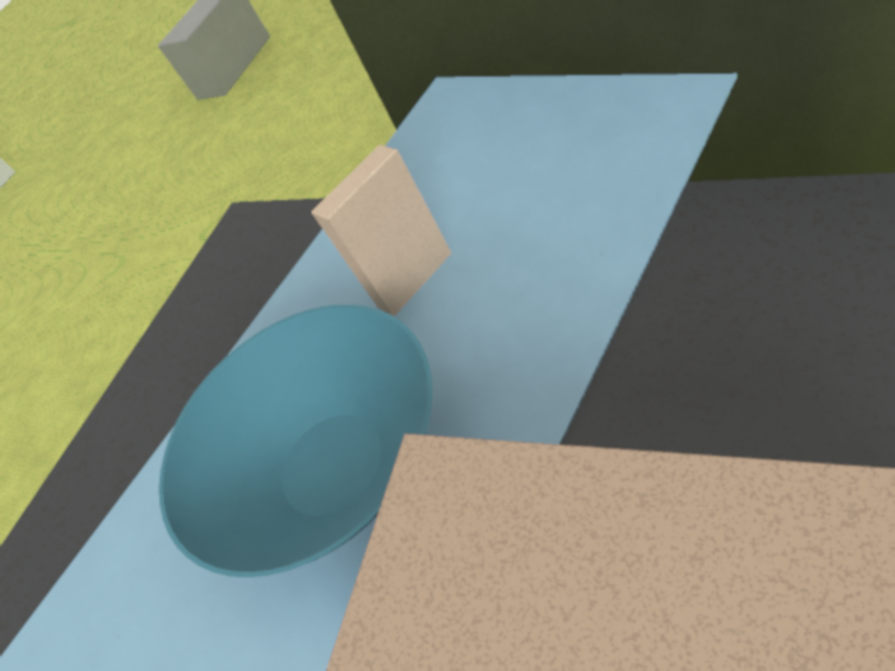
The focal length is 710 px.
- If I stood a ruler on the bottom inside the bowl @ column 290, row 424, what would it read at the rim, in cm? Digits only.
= 4.6
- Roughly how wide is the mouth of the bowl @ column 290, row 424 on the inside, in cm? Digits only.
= 16.1
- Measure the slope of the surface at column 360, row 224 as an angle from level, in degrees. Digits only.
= 90
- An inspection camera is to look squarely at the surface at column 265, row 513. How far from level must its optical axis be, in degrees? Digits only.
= 52
